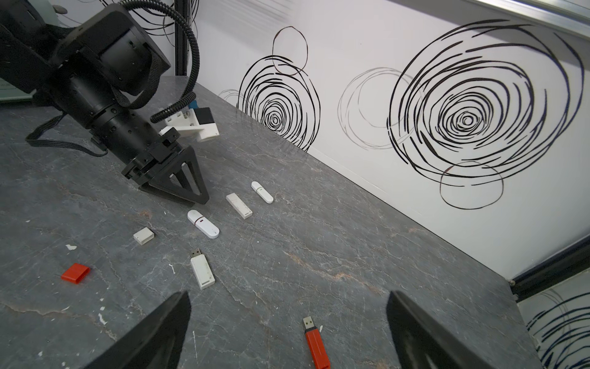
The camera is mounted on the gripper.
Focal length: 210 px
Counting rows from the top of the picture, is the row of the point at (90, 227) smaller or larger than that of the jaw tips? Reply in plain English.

The row number is smaller for the point at (90, 227).

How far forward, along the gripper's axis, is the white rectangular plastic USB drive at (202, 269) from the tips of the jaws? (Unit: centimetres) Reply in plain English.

Along where the gripper points, the separation between its tips and the white rectangular plastic USB drive at (202, 269) is 13.0 cm.

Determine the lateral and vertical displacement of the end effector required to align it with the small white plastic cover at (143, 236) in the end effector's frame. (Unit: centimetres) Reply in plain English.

The sideways and vertical offset from the gripper's axis to the small white plastic cover at (143, 236) is 19.7 cm left and 9.5 cm down.

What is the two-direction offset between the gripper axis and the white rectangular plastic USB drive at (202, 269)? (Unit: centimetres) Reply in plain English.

Aligning the claw with the white rectangular plastic USB drive at (202, 269) in gripper coordinates takes 11.5 cm left and 12.6 cm down.

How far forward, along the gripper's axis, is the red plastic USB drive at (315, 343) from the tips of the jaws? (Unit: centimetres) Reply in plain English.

Along where the gripper points, the separation between its tips and the red plastic USB drive at (315, 343) is 7.9 cm.

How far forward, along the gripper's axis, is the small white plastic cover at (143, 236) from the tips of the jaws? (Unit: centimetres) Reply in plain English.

Along where the gripper points, the separation between its tips and the small white plastic cover at (143, 236) is 15.5 cm.

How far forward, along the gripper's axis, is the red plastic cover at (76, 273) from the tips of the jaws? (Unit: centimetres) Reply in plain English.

Along where the gripper points, the separation between its tips and the red plastic cover at (76, 273) is 9.5 cm.

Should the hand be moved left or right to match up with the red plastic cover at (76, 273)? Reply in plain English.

Measured against the claw, the red plastic cover at (76, 273) lies left.

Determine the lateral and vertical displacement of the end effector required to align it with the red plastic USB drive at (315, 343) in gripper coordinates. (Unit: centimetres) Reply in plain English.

To center the red plastic USB drive at (315, 343) on the tool axis, the gripper moves 3.1 cm right and 18.2 cm down.

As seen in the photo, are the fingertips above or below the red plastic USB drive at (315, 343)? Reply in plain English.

The fingertips appear above the red plastic USB drive at (315, 343) in the photo.

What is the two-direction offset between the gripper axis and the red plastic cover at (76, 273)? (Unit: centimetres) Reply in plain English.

The sideways and vertical offset from the gripper's axis to the red plastic cover at (76, 273) is 23.3 cm left and 9.3 cm down.

